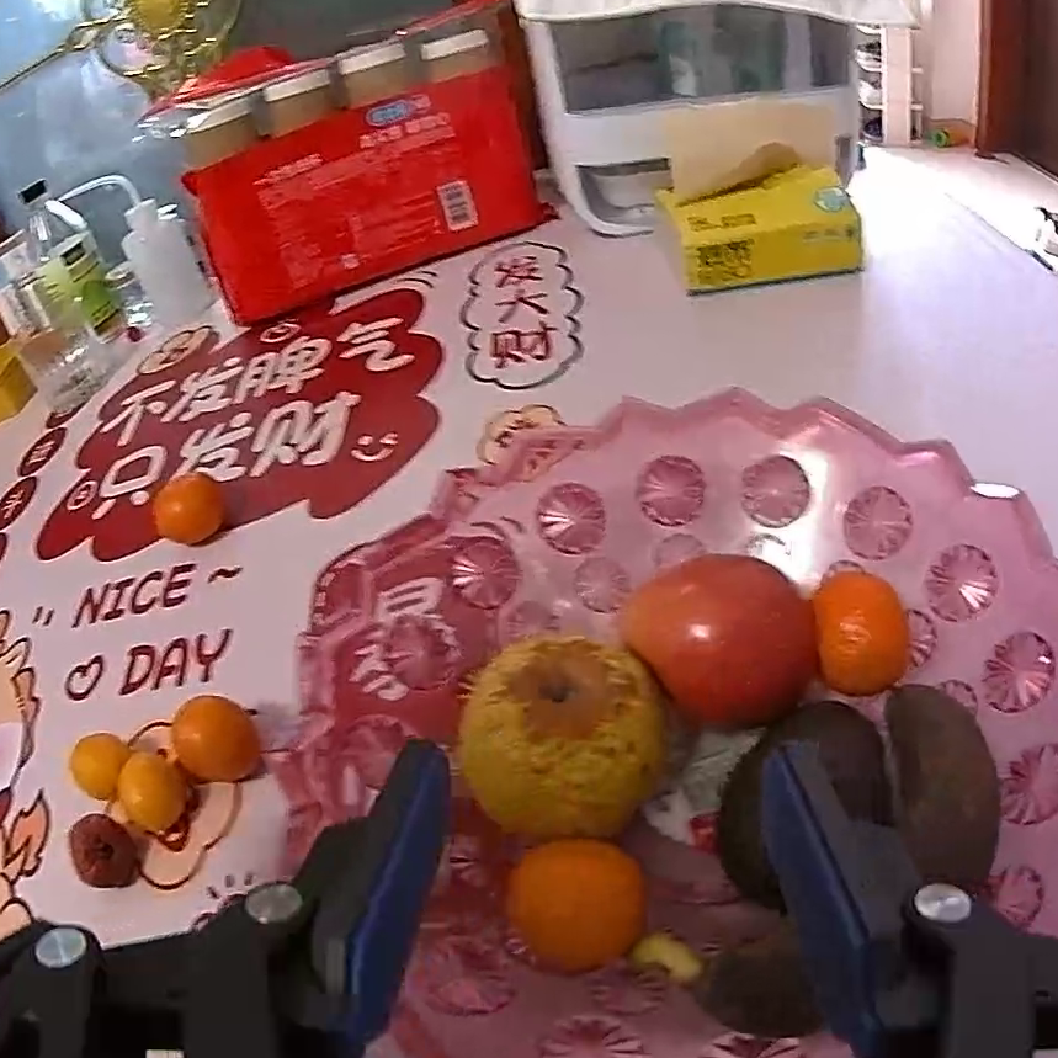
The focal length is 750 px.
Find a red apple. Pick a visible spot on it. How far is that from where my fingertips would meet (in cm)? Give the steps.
Where the fingertips would meet: at (610, 768), depth ≈ 12.9 cm
Red apple: at (722, 627), depth ≈ 24.2 cm
Forward = object depth − fingertip depth = 24.2 − 12.9 = 11.3 cm
Right of the fingertips ≈ 3.7 cm
Down from the fingertips ≈ -1.5 cm
Distance = √(forward² + right² + down²) = √(11.3² + 3.7² + (-1.5)²) = 12.0 cm
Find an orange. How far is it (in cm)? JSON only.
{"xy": [572, 894], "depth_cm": 19.8}
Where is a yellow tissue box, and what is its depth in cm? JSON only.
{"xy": [790, 227], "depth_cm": 46.8}
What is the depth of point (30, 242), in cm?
62.4
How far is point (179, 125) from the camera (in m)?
0.464
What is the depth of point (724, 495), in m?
0.311
